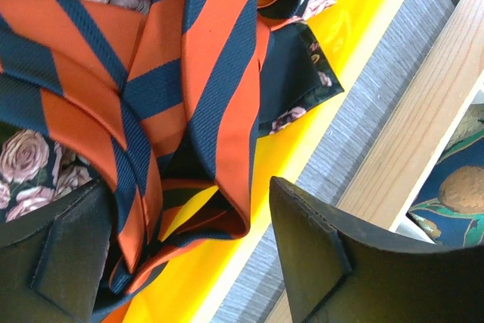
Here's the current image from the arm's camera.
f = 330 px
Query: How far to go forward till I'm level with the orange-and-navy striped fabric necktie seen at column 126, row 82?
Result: 3.0 centimeters.
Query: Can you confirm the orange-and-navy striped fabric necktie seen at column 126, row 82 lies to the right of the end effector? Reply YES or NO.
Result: NO.
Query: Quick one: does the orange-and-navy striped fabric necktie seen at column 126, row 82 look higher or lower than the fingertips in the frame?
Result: Higher.
